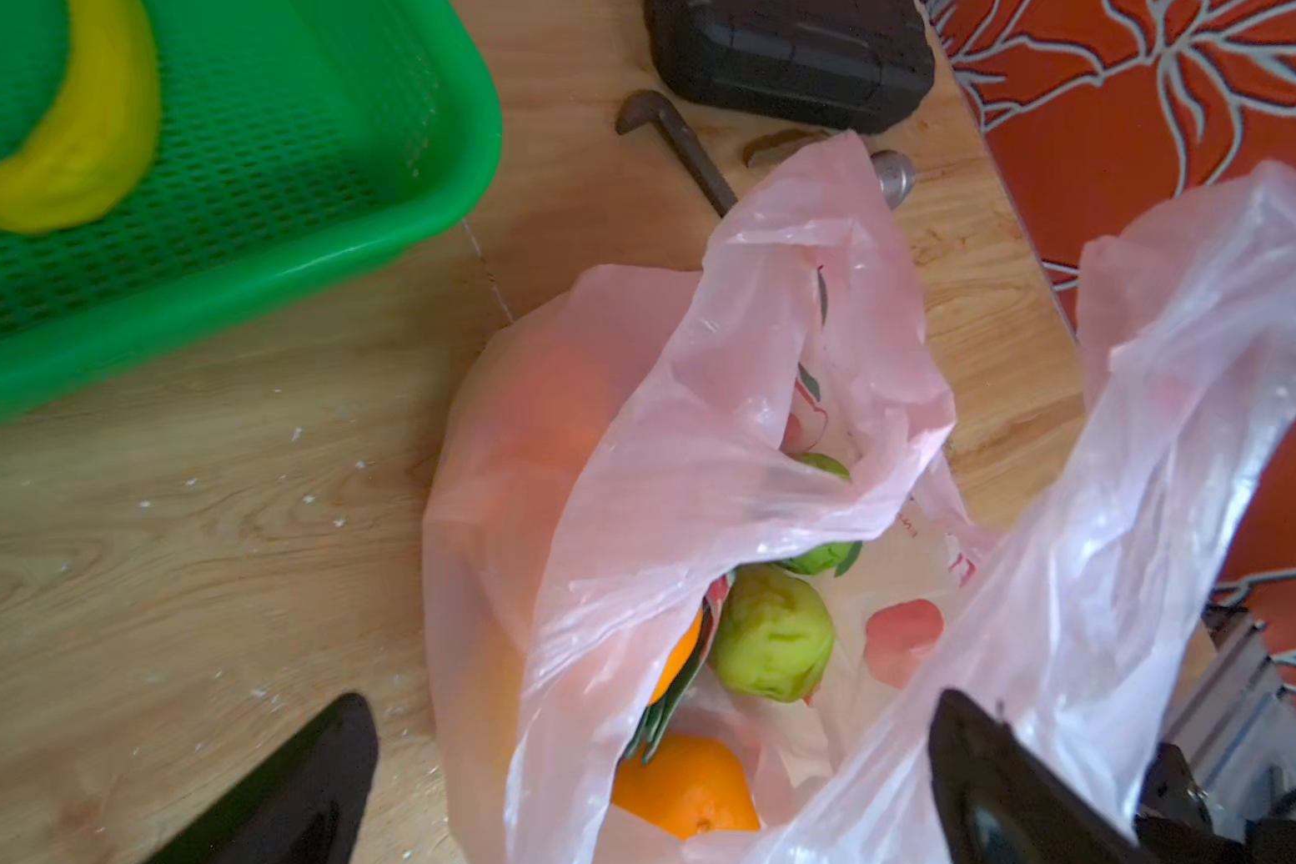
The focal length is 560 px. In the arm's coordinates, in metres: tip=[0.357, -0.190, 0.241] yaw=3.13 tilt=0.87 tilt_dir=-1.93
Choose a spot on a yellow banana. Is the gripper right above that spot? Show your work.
Yellow banana: at (69, 118)
Going straight down, the gripper lands at: (541, 680)
Offset right in the image ≈ -0.197 m
Offset up in the image ≈ 0.209 m
Image right, in the arm's axes = (cos(yaw), sin(yaw)) = (cos(3.13), sin(3.13)) = (-1.000, 0.012)
Image up, in the arm's axes = (-sin(yaw), cos(yaw)) = (-0.012, -1.000)
Move = offset right · image right + offset up · image up = -0.197 · (-1.000, 0.012) + 0.209 · (-0.012, -1.000) = (0.194, -0.211) m
Goal = tip + move = (0.357, -0.190) + (0.194, -0.211) = (0.551, -0.401) m
Distance to move = √(0.194² + (-0.211)²) = 0.287 m
Lined up (within 0.02 m)? 0.287 ≥ 0.02, so no
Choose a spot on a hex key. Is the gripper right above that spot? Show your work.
Hex key: at (675, 145)
Going straight down, the gripper lands at: (541, 680)
Offset right in the image ≈ 0.113 m
Offset up in the image ≈ 0.327 m
Image right, in the arm's axes = (cos(yaw), sin(yaw)) = (cos(3.13), sin(3.13)) = (-1.000, 0.012)
Image up, in the arm's axes = (-sin(yaw), cos(yaw)) = (-0.012, -1.000)
Move = offset right · image right + offset up · image up = 0.113 · (-1.000, 0.012) + 0.327 · (-0.012, -1.000) = (-0.117, -0.326) m
Goal = tip + move = (0.357, -0.190) + (-0.117, -0.326) = (0.240, -0.516) m
Distance to move = √((-0.117)² + (-0.326)²) = 0.346 m
Lined up (within 0.02 m)? 0.346 ≥ 0.02, so no
